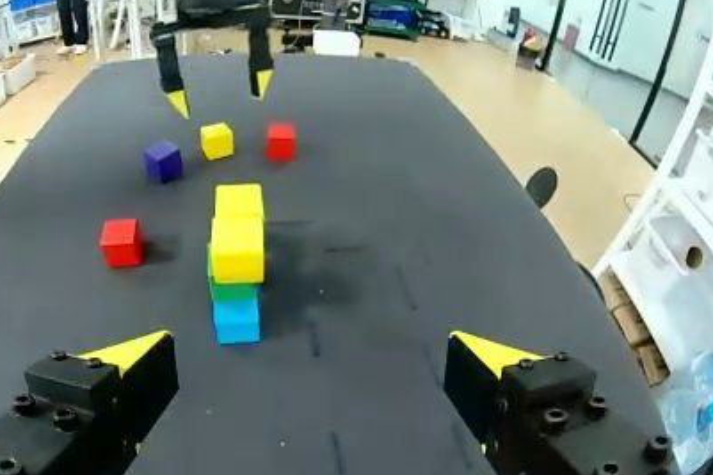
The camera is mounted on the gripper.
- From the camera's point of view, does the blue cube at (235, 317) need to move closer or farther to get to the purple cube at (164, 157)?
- Farther.
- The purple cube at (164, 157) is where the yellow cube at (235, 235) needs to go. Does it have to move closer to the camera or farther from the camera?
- Farther.
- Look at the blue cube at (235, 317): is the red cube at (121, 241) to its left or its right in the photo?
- Left.
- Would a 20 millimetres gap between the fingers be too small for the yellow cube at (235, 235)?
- Yes.
